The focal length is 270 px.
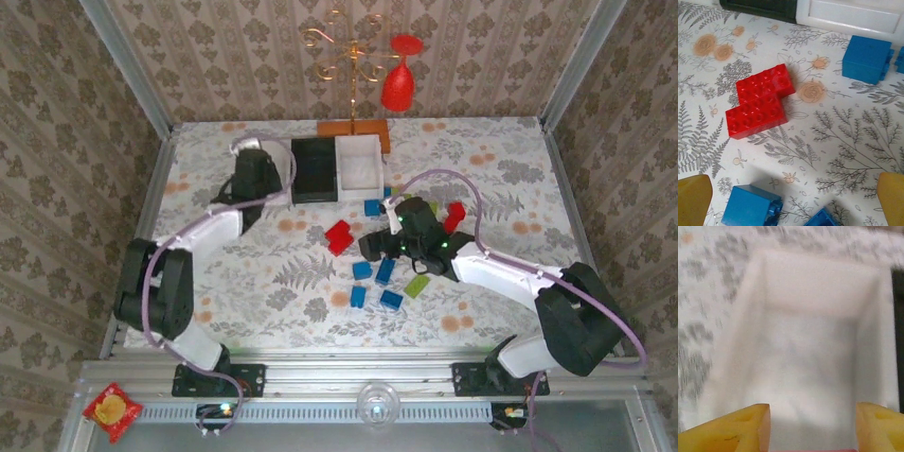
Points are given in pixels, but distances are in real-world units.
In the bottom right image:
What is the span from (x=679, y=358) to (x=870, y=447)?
0.23 m

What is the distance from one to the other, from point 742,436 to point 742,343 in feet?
0.41

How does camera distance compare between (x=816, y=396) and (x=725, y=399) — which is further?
(x=816, y=396)

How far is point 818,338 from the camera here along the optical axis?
27.1 cm

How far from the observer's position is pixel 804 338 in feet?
0.89

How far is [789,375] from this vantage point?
0.829 feet

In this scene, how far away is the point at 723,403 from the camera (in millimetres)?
170

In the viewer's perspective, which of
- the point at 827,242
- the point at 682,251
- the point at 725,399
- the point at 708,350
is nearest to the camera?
the point at 725,399

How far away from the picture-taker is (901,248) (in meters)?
0.34

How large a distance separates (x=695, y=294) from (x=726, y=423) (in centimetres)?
24.1

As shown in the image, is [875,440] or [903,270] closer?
[875,440]

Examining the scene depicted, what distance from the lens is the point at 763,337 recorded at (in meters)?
0.27

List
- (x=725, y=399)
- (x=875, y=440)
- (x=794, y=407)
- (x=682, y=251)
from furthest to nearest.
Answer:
(x=682, y=251), (x=794, y=407), (x=725, y=399), (x=875, y=440)

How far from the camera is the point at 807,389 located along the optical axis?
0.25 meters

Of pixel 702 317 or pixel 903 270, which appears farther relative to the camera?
pixel 702 317

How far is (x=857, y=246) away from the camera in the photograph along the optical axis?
341mm

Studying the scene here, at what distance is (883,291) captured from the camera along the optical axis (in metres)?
0.21

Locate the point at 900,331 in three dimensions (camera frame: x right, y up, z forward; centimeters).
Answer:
(8.2, 0.6, 19.2)

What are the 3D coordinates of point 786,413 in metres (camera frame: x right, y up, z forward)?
(-0.004, -0.064, 0.237)

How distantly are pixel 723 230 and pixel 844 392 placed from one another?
0.828 feet

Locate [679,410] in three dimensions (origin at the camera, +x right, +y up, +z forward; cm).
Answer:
(-9.4, -6.0, 23.6)

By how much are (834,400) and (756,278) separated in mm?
128

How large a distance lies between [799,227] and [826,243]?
0.147 ft
